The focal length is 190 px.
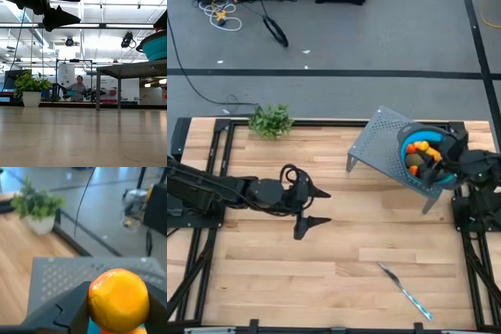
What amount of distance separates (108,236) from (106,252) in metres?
0.310

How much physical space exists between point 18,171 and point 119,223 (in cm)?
244.4

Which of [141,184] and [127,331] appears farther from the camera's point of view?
[141,184]

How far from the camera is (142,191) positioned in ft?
10.579

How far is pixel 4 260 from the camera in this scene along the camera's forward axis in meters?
0.545

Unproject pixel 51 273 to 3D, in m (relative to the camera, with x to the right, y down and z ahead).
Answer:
(-0.051, 0.037, 0.316)

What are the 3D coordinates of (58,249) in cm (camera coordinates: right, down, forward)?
(-7.7, -0.3, 61.0)

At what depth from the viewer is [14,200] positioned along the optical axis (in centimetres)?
58.4

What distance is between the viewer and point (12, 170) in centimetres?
382.5

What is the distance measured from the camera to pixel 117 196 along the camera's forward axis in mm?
3410

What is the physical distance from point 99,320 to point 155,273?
277 mm

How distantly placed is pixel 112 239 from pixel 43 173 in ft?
7.945

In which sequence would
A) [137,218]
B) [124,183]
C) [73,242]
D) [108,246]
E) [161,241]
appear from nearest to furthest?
[73,242]
[108,246]
[161,241]
[137,218]
[124,183]

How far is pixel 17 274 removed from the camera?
1.665 ft

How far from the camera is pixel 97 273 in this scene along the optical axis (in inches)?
12.77

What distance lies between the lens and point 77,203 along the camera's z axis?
3.021 meters

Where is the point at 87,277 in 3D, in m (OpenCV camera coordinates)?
(0.007, 0.045, 0.315)

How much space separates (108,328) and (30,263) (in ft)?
1.597

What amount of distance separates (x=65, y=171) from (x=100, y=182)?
87.9 cm

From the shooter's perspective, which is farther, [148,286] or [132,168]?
[132,168]

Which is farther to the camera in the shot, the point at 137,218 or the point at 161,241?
the point at 137,218

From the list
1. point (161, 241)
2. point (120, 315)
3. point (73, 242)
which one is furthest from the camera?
point (161, 241)

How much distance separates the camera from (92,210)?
2.859 meters
